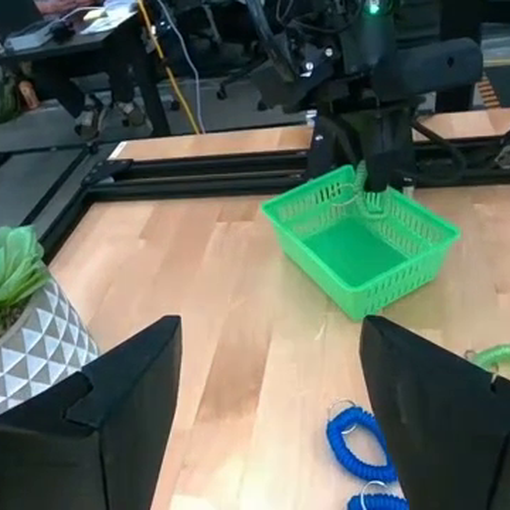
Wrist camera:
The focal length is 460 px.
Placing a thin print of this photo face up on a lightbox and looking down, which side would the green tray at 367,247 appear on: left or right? right
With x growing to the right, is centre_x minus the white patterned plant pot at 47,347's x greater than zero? yes
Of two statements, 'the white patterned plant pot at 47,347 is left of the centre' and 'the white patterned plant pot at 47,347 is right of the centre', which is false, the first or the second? the second
